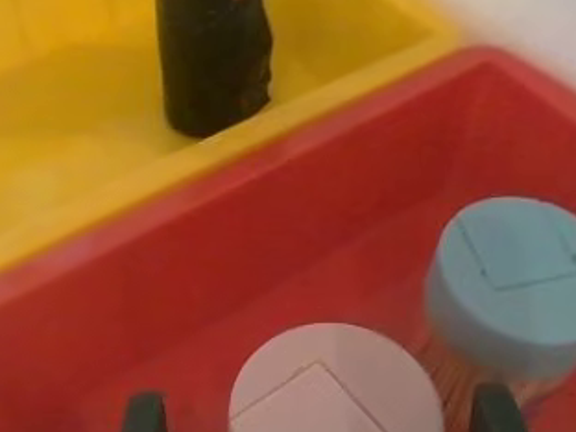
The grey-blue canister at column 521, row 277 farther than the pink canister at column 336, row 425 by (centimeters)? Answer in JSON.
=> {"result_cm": 3.0}
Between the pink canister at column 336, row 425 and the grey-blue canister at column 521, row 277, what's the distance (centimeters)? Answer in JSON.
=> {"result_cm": 6.7}
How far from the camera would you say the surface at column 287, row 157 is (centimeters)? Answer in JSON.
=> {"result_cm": 23.9}
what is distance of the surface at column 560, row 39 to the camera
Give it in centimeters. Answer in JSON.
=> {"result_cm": 28.3}
